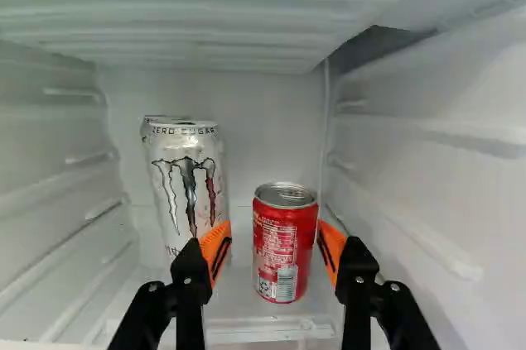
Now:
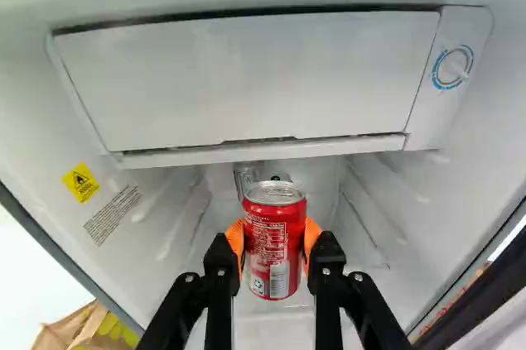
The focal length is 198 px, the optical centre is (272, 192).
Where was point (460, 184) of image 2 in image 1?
out of view
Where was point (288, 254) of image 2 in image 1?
moved
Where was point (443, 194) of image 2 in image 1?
out of view
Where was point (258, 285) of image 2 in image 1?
moved
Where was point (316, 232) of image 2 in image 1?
moved
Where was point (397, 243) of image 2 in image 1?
[449, 277]
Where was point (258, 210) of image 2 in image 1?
moved
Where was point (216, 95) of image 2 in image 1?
out of view
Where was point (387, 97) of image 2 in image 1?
out of view
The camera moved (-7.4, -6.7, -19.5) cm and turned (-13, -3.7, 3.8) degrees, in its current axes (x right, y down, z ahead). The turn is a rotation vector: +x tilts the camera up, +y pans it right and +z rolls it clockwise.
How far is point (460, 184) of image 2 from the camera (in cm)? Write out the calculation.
Match in image 1: out of view, so can't triangulate
Depth by eye ≈ 21.5 cm
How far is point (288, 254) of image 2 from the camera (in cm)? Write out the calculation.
Match in image 1: it moved, so can't triangulate
Depth by eye ≈ 17.5 cm
